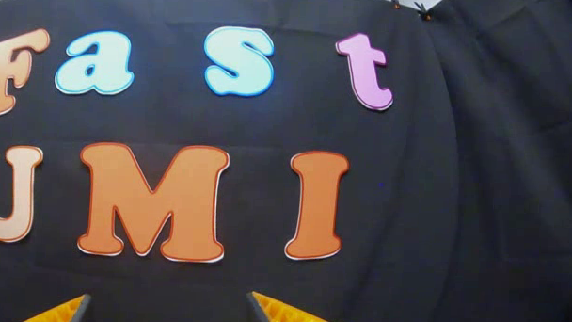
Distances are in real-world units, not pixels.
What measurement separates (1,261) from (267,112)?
33.44 inches

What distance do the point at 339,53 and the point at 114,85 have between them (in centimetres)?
60.4

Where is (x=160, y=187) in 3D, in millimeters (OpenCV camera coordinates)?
(-277, 69, 642)

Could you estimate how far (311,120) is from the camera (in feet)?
2.468

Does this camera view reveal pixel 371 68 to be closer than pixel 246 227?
No

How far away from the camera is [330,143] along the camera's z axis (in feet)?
2.485

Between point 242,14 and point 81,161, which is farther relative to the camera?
point 242,14

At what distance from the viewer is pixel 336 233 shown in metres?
0.741

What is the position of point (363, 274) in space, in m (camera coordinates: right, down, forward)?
(0.229, 0.328, 0.757)

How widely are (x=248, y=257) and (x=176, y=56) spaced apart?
585 millimetres

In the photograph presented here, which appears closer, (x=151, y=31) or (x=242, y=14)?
(x=151, y=31)

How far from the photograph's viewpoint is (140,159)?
25.20 inches

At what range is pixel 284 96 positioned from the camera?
74.4 cm

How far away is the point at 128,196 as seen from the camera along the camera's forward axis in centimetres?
62.1

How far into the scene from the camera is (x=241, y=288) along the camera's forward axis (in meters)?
0.669

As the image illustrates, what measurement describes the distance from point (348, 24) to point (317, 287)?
82.9cm

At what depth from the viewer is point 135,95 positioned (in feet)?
2.152

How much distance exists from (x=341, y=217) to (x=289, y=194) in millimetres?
154

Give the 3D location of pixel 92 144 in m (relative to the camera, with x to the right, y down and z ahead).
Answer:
(-0.444, -0.049, 0.614)

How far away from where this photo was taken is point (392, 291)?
0.781 m

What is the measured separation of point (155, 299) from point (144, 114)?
515mm
